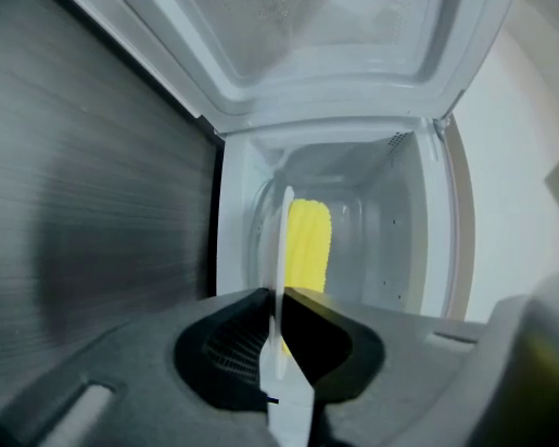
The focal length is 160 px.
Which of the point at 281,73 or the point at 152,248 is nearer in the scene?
the point at 281,73

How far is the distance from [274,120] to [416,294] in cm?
21.7

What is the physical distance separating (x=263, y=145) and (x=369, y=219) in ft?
0.923

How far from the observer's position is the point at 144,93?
0.086 m

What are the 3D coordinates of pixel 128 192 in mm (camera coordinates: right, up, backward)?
(-110, 21, -93)

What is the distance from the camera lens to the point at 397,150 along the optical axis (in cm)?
15.3

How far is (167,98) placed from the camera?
0.346 ft

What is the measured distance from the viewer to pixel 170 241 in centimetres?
13.3

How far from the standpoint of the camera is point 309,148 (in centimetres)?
21.7

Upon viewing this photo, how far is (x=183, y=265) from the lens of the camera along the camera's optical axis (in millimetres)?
148

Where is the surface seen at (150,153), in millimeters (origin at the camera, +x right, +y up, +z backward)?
(-105, 56, -105)

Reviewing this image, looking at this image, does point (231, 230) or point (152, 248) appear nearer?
point (152, 248)

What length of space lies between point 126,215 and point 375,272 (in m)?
0.379

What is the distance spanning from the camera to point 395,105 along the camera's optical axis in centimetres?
10.2

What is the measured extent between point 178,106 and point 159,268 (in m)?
0.150

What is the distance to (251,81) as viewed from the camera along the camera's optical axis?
102 millimetres

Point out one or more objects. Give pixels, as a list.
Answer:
- stiff plate (281, 252)
